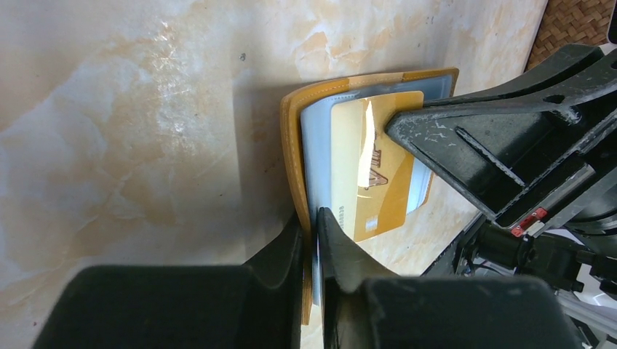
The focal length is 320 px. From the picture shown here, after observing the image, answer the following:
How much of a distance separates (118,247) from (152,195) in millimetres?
18

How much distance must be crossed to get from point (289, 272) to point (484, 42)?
0.29m

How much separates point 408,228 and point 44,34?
27.0 cm

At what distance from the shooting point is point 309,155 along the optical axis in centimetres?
12.7

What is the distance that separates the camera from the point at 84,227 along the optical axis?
0.09 m

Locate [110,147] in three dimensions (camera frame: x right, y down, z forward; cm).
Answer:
(-5.4, -0.7, 8.4)

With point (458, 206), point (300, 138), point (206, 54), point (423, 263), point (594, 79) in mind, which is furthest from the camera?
point (458, 206)

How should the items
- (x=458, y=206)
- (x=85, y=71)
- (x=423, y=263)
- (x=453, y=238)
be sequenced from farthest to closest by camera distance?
1. (x=453, y=238)
2. (x=458, y=206)
3. (x=423, y=263)
4. (x=85, y=71)

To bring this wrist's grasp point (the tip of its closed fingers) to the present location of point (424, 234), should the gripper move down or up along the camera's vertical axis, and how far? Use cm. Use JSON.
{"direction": "down", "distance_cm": 4.3}

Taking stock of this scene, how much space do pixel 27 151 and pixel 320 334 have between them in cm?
19.9

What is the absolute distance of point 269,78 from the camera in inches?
4.54

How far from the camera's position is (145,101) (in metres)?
0.09

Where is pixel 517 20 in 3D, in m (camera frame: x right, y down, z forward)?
(0.218, -0.165, 0.332)

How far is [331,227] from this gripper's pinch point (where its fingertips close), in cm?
3.2

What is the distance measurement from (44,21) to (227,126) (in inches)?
2.08

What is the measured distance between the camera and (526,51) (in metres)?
0.41

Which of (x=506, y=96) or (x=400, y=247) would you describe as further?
(x=400, y=247)

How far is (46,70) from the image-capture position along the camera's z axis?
6.9 cm

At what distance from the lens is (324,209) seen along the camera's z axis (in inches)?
5.58

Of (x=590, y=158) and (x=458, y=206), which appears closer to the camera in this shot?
(x=590, y=158)

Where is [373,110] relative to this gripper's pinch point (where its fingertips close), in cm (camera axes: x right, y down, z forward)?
(2.8, -5.0, 0.0)

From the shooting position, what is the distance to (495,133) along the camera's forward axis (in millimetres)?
163

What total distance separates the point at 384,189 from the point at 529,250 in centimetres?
41.6

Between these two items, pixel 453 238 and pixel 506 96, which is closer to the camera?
pixel 506 96

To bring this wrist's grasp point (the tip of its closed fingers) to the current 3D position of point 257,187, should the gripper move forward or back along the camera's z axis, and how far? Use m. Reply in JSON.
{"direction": "back", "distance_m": 0.021}

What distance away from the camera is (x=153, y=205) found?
9.8 centimetres

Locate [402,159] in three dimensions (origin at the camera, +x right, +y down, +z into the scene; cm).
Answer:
(5.1, -0.9, 17.9)
